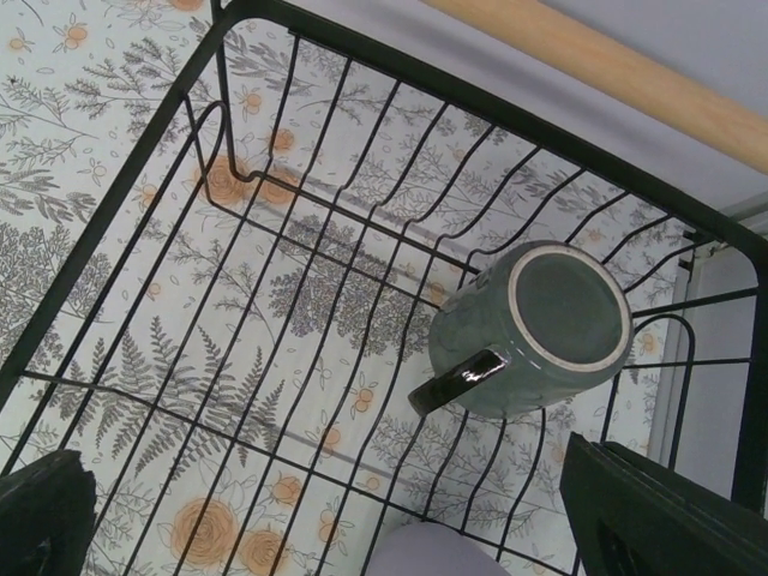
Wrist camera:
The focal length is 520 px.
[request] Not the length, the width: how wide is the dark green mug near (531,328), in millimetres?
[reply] 83 millimetres.
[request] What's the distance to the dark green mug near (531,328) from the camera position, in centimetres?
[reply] 26.2 centimetres.
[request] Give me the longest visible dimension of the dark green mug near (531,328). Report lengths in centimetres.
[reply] 11.7 centimetres.
